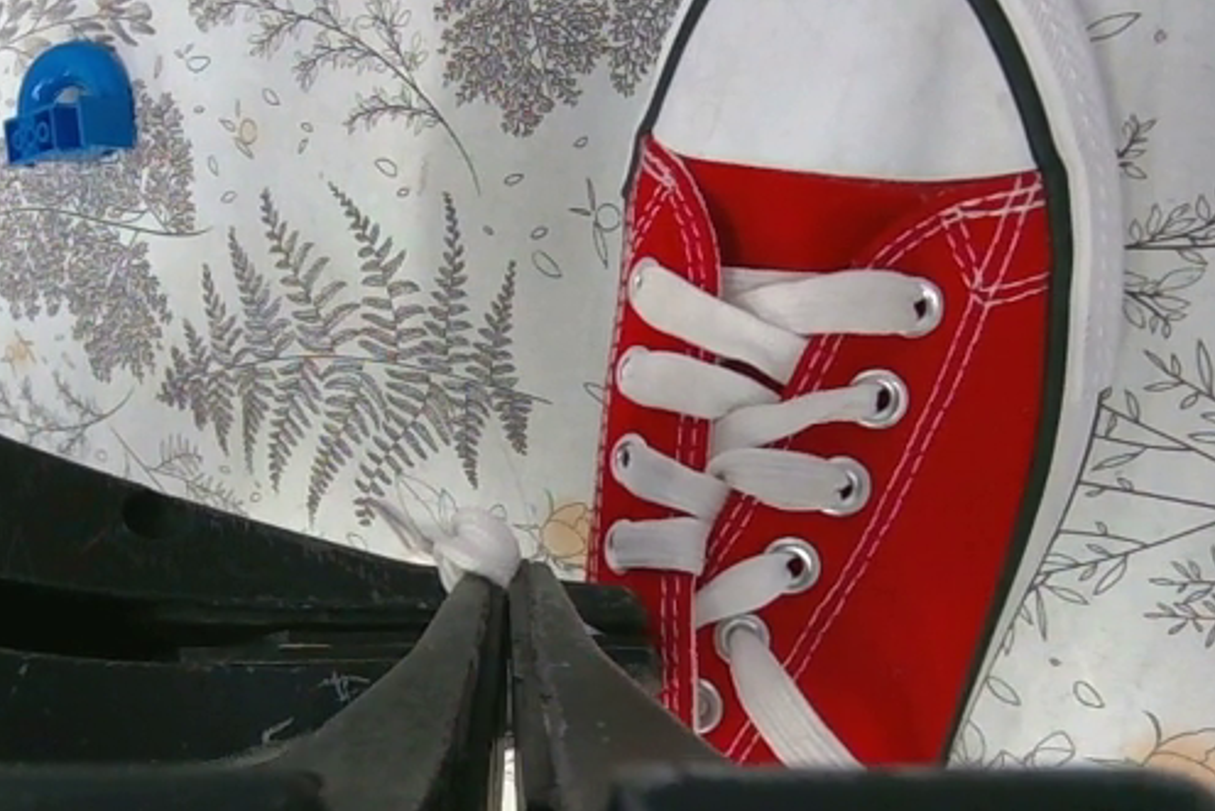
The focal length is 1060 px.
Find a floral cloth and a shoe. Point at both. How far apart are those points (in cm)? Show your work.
Floral cloth: pixel (270, 314), depth ≈ 32.7 cm
Shoe: pixel (868, 319), depth ≈ 17.4 cm
Difference in the image plane ≈ 13.5 cm
Depth difference = 32.7 - 17.4 = 15.3 cm
Total distance = √(difference in the image plane² + depth difference²) = √(13.5² + 15.3²) = 20.4 cm
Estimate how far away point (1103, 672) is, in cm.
20.2
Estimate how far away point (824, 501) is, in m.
0.18
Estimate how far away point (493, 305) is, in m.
0.28
